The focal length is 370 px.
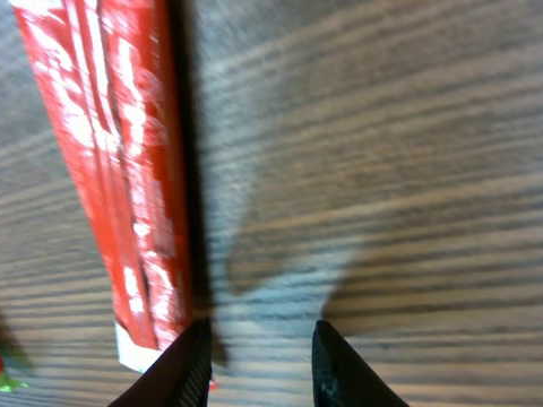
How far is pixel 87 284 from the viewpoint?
0.392 ft

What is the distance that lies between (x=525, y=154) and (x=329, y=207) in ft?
0.115

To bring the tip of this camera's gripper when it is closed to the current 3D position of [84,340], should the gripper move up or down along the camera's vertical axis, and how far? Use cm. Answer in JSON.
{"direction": "down", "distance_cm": 2.0}

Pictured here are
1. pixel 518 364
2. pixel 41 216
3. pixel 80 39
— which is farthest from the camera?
pixel 41 216

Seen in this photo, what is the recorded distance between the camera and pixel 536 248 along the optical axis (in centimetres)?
7.0

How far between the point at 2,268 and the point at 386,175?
0.137 m

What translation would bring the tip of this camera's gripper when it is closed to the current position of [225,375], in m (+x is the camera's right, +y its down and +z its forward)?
(-0.013, 0.025, 0.031)

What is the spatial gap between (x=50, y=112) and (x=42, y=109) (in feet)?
0.039

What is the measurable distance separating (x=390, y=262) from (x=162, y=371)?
5.1 cm

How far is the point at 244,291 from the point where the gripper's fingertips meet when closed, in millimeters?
12

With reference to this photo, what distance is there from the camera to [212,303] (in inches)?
4.19

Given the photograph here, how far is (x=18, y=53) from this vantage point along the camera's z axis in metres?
0.078

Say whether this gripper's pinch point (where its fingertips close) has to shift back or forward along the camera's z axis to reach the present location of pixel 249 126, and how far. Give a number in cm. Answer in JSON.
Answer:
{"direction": "back", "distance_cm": 2.2}

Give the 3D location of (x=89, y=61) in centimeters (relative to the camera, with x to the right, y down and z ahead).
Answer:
(-3.4, -2.6, 6.7)

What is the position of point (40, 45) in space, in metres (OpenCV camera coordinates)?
(-0.044, -0.030, 0.068)

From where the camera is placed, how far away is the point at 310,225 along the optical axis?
0.267 feet

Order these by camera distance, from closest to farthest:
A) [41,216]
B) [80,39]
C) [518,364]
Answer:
1. [80,39]
2. [518,364]
3. [41,216]

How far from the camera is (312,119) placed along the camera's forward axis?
0.068 meters

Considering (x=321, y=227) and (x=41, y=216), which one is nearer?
(x=321, y=227)

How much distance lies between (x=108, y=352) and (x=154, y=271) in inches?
2.99

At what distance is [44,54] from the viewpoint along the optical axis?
6.9 cm

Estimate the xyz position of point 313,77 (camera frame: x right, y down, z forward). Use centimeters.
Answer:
(0.7, -2.2, 6.4)

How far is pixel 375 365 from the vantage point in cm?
10.1

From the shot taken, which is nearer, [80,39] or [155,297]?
[80,39]

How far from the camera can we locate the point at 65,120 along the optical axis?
7.6 centimetres

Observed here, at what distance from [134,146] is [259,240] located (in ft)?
0.116
